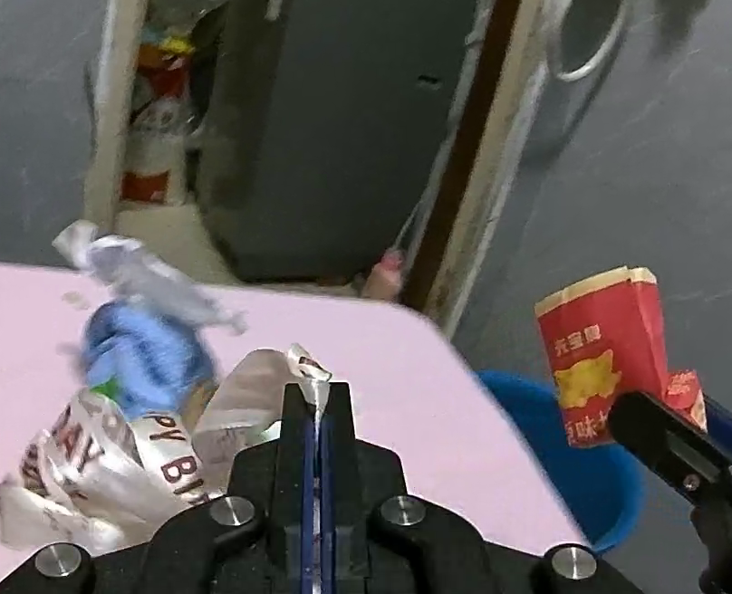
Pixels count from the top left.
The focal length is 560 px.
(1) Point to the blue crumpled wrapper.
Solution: (148, 354)
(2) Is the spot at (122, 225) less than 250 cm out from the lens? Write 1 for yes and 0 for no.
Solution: 1
